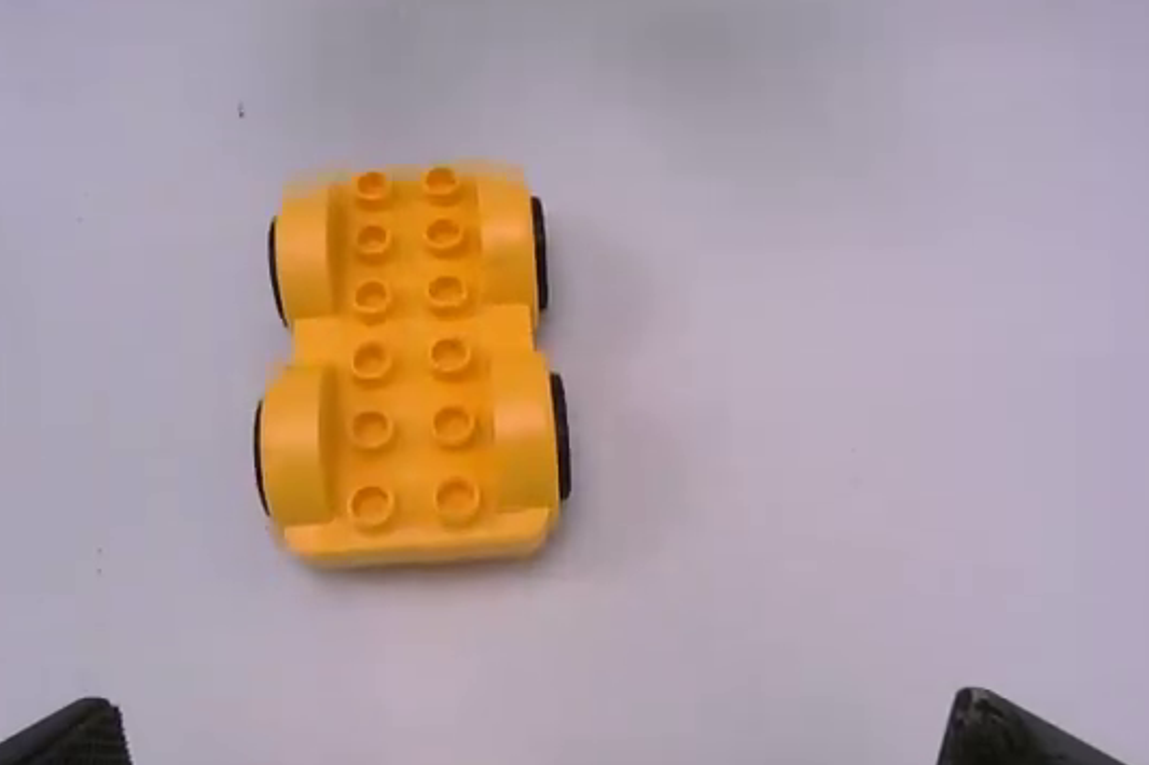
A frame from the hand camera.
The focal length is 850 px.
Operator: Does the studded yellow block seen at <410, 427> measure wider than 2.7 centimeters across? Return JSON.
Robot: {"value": true}
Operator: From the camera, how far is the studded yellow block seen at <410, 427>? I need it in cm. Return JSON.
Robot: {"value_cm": 17}
